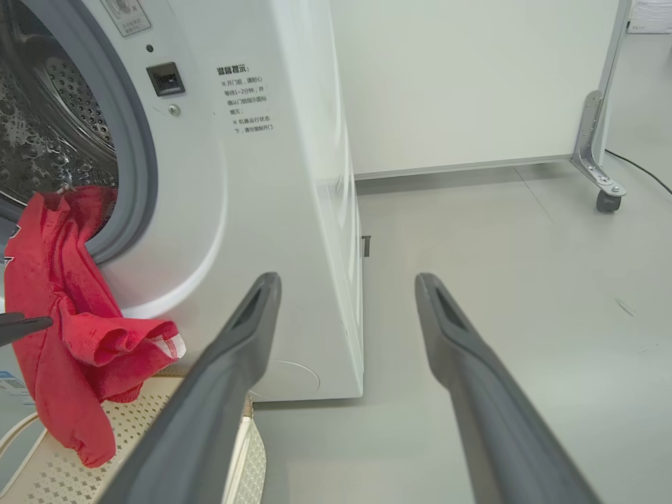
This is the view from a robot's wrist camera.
Query: Is the spot at <96, 349> at less than 200 mm from the camera?
Result: no
Query: Measure the straight-line distance from the spot at <488, 159> to the spot at <584, 114>.
Result: As the crow flies, the spot at <488, 159> to the spot at <584, 114> is 218 mm.
Query: How far is the spot at <447, 261> from the spot at <317, 59>?
Result: Taking depth into account, the spot at <447, 261> and the spot at <317, 59> are 467 mm apart.
Query: Could you figure out which of the spot at <317, 59> and the spot at <447, 261> is farther away?
Result: In this photo, of the spot at <317, 59> and the spot at <447, 261>, the more distant one is the spot at <447, 261>.
Query: Would the spot at <584, 114> be more than 300 mm from the camera in this shot?
Result: yes
Query: Which of the spot at <647, 436> and the spot at <404, 295> is at the greater distance from the camera?
Result: Depth comparison of the spot at <647, 436> and the spot at <404, 295>: the farther is the spot at <404, 295>.
